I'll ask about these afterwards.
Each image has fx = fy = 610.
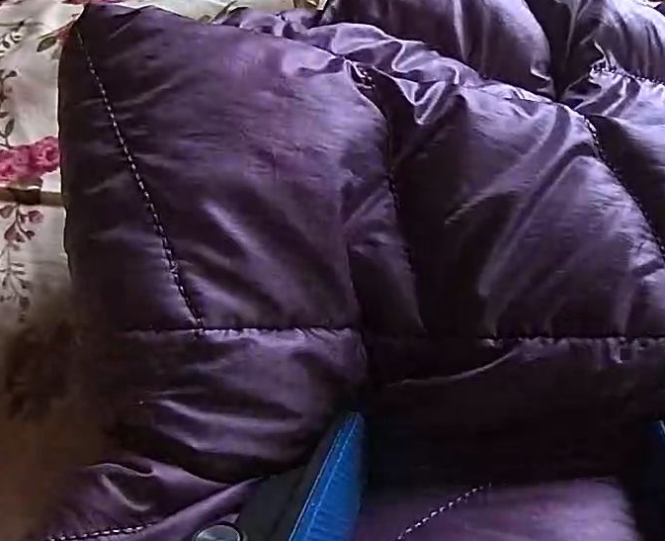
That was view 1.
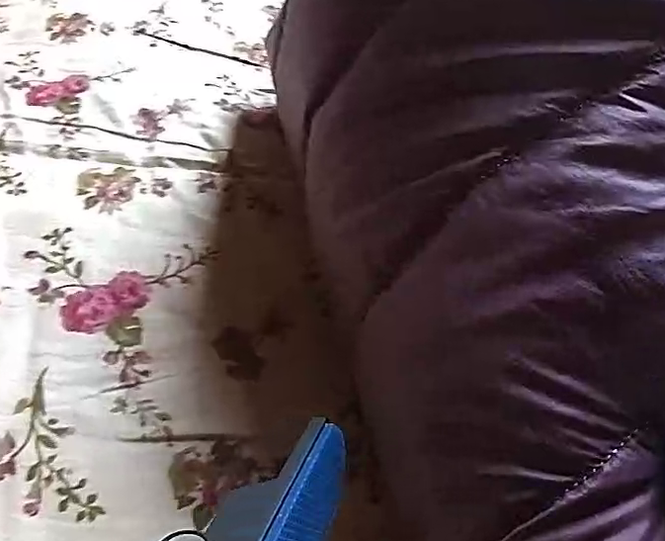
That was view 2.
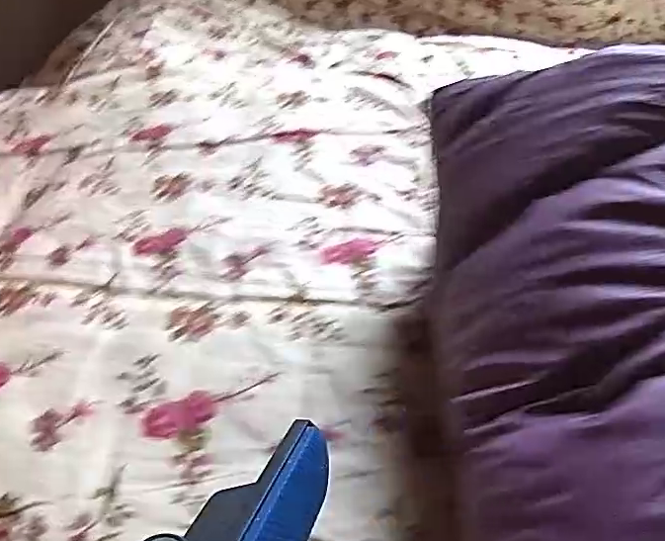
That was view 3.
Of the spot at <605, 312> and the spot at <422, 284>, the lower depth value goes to the spot at <605, 312>.
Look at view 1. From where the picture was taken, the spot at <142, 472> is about 9.0 cm away.
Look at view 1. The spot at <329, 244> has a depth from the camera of 10.2 cm.
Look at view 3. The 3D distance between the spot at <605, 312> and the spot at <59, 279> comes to 25.5 cm.
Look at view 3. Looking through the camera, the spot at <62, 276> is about 28.9 cm away.
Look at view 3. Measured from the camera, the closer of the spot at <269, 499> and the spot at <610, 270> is the spot at <269, 499>.
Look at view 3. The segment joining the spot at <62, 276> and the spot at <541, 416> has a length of 24.5 cm.
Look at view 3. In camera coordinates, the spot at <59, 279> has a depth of 28.8 cm.
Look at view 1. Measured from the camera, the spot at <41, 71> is 18.2 cm away.
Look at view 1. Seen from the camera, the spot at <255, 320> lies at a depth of 9.6 cm.
